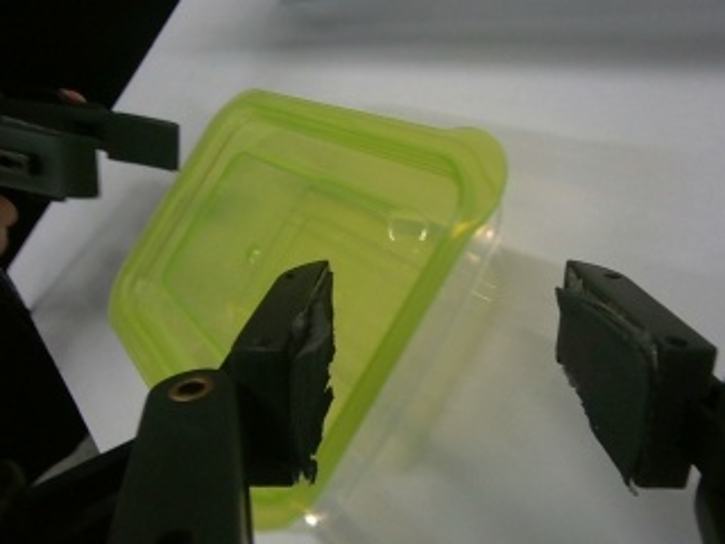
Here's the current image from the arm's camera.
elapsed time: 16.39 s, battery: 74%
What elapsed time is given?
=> 16.39 s
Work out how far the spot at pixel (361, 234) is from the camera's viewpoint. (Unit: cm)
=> roughly 20.1 cm
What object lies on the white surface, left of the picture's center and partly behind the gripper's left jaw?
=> A plastic food container
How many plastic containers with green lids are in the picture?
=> One
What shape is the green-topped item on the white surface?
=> It is a rectangle with rounded corners.
